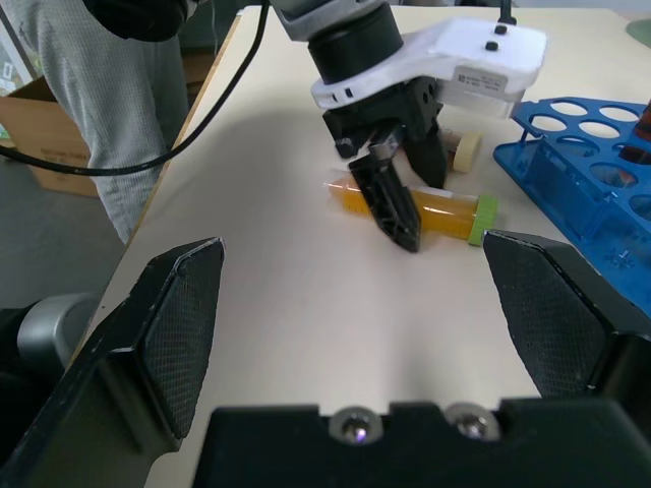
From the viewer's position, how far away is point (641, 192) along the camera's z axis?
0.23m

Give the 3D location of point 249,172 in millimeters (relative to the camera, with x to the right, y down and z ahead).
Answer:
(-54, -54, 308)

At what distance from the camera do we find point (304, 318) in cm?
21.4

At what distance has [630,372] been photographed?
0.06 metres

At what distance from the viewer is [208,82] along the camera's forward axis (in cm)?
42.0

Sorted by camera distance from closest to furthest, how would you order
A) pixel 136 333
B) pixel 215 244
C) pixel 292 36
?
pixel 136 333
pixel 215 244
pixel 292 36

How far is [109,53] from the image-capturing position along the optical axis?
691 mm

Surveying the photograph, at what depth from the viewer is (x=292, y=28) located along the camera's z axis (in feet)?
0.67

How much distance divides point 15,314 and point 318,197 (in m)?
0.29

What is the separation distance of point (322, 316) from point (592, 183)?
6.96 inches

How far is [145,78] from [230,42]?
0.31 meters

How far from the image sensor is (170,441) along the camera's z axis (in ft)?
0.23

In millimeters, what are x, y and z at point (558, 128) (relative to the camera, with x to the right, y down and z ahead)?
(198, -95, 330)

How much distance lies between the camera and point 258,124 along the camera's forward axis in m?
0.36

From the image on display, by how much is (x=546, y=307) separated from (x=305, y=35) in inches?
7.09

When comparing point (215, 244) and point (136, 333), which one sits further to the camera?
point (215, 244)

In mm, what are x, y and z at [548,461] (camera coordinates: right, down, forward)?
(25, 24, 44)

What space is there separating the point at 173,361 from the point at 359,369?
139 mm

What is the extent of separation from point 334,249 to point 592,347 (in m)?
0.19

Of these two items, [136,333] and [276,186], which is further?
[276,186]

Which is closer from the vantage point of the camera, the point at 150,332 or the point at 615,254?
the point at 150,332

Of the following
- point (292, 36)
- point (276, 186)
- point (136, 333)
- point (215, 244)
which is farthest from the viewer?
point (276, 186)

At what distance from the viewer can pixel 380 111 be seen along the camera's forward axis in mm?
211
